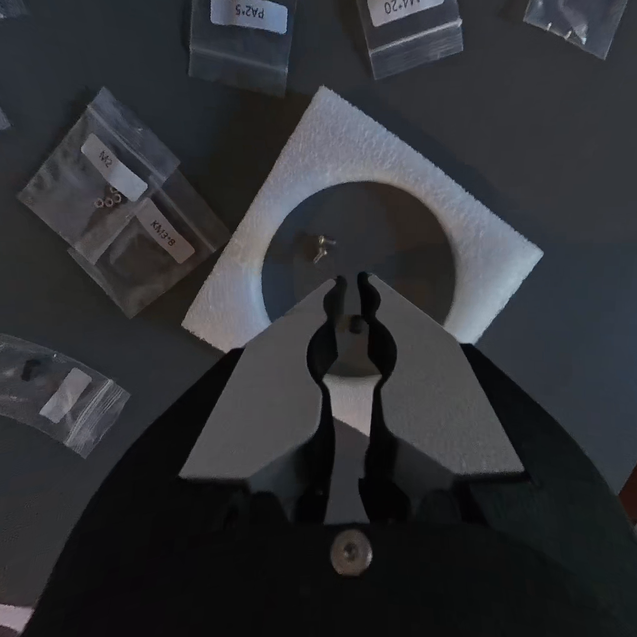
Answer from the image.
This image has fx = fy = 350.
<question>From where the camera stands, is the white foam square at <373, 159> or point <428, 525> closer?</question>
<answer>Should be point <428, 525>.</answer>
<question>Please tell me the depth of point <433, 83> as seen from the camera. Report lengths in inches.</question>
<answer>Close to 5.6 in.</answer>
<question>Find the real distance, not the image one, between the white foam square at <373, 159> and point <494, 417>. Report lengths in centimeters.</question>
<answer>Estimated: 11.0 cm.</answer>
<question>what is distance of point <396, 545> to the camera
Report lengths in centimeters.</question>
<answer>It's roughly 5.1 cm from the lens.</answer>
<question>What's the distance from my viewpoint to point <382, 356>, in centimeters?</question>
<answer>Roughly 10.1 cm from the viewpoint.</answer>
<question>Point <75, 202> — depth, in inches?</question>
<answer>The camera is 6.4 in from point <75, 202>.</answer>
